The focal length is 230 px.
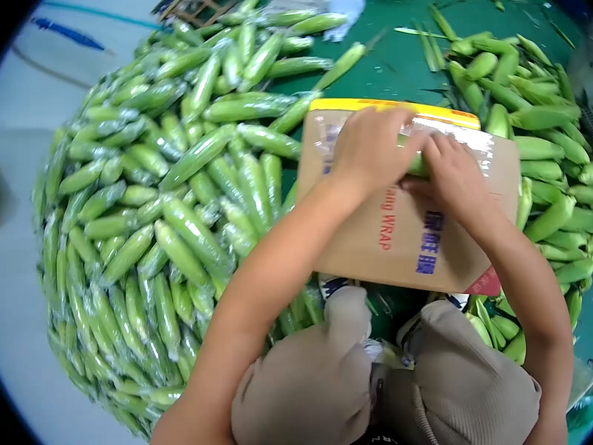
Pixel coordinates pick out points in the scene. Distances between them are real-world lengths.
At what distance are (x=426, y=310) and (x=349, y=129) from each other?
349 millimetres

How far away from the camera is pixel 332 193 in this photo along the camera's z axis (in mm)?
259

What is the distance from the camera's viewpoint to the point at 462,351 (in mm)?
205

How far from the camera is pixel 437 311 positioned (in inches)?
13.29

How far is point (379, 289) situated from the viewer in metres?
0.574

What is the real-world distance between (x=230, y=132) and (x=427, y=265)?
21.72 inches

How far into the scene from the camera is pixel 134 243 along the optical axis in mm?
491

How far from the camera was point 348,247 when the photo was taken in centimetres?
39.4

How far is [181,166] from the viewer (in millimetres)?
508

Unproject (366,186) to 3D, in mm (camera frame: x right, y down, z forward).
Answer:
(80, -41, 250)

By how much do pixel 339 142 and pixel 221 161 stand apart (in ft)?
1.303

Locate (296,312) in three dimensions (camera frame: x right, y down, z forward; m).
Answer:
(-0.001, 0.234, 0.567)

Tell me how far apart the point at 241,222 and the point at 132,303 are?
0.377 metres

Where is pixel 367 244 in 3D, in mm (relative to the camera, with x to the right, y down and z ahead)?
(122, 39, 382)

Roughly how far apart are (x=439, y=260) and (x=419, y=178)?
15.1 cm

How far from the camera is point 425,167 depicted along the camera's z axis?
0.284m

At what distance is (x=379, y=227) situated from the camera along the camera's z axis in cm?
37.1

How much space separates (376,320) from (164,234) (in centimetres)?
61.4
